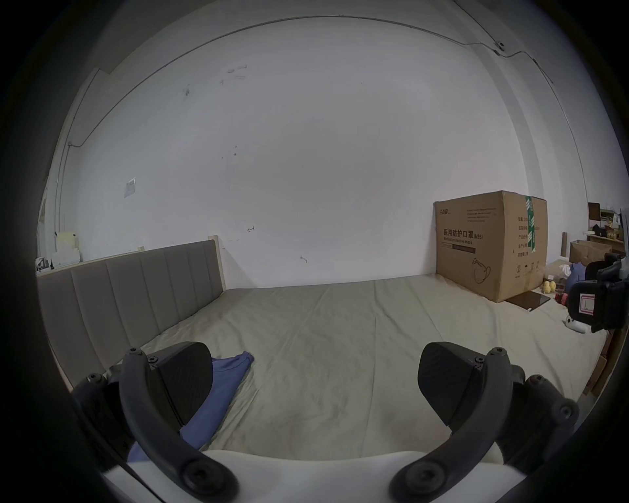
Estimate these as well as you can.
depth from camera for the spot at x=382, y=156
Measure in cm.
105.4cm
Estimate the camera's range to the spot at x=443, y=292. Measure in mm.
772mm
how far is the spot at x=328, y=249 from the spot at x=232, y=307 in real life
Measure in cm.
65.7cm
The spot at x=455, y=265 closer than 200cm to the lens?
Yes
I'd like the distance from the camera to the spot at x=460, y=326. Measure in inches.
18.8in
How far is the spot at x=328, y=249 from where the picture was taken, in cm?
115.6cm
